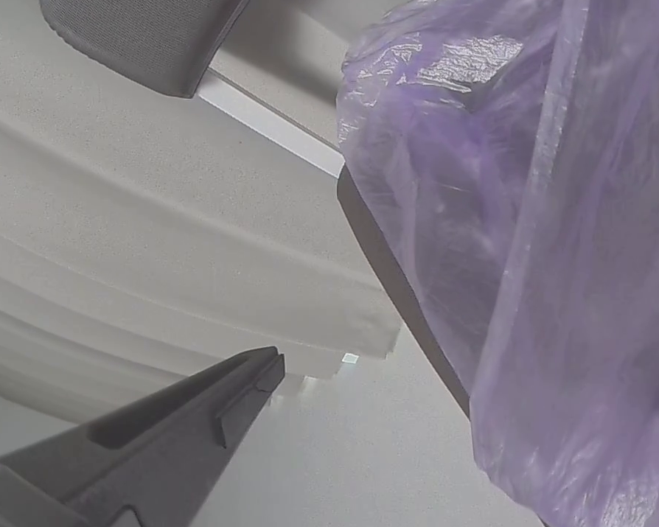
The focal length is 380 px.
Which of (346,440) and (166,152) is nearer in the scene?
(166,152)

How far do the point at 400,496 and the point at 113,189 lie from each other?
75.2 centimetres

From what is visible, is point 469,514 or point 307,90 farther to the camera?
point 469,514

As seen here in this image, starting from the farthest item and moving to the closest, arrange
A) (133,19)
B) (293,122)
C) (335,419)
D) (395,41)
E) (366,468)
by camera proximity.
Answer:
(335,419), (366,468), (293,122), (133,19), (395,41)

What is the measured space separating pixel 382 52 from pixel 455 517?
2.481 feet

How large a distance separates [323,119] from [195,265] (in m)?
0.334

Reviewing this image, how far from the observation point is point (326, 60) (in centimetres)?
40.4

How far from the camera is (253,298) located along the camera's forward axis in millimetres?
713

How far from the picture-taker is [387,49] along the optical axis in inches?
9.02

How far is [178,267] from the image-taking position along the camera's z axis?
64.1 cm

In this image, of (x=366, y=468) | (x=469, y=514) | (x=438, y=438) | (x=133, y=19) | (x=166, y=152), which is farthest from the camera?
(x=366, y=468)

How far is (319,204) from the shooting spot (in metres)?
0.555

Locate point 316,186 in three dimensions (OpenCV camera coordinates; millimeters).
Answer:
(-20, -103, 529)

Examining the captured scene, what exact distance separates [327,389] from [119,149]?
2.732 feet

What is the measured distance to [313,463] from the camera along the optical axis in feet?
3.436

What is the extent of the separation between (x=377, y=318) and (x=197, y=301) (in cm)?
35.9

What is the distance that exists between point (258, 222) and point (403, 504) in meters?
0.629

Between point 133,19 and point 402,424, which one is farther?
point 402,424

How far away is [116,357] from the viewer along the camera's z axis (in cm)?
100.0

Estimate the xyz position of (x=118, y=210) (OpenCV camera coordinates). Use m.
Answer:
(-0.310, -0.062, 0.551)

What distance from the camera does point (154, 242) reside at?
601mm

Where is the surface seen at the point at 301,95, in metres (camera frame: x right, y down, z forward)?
(-0.041, -0.199, 0.443)

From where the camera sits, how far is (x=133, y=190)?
52.3cm
